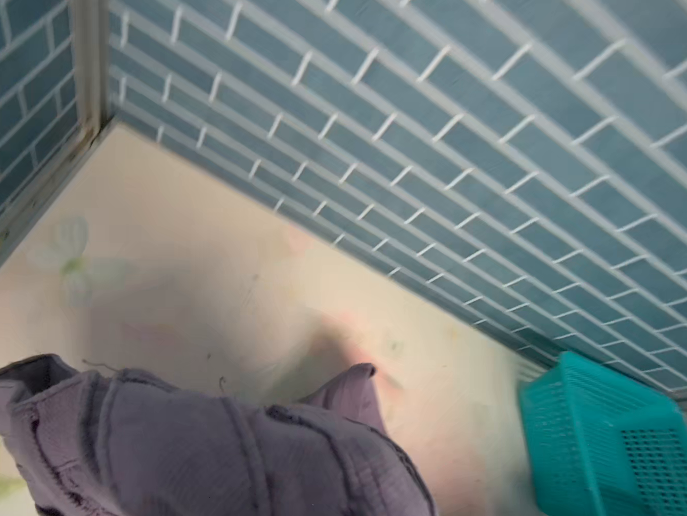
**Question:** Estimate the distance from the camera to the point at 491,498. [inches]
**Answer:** Around 21.8 in.

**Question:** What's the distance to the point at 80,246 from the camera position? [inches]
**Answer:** Around 14.8 in.

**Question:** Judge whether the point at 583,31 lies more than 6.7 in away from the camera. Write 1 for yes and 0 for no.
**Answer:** 1

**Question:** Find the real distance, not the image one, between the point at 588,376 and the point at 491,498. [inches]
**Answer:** Around 11.1 in.

